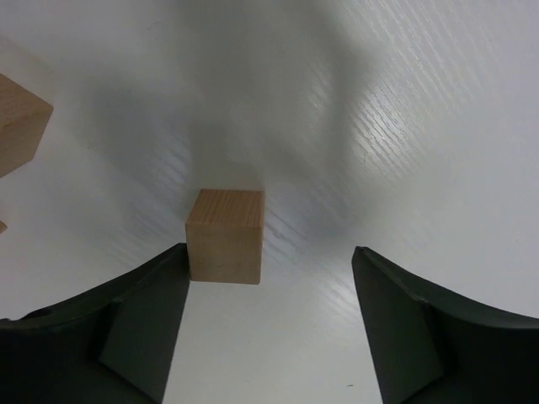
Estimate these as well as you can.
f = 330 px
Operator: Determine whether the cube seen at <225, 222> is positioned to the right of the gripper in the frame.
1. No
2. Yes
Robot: 1.
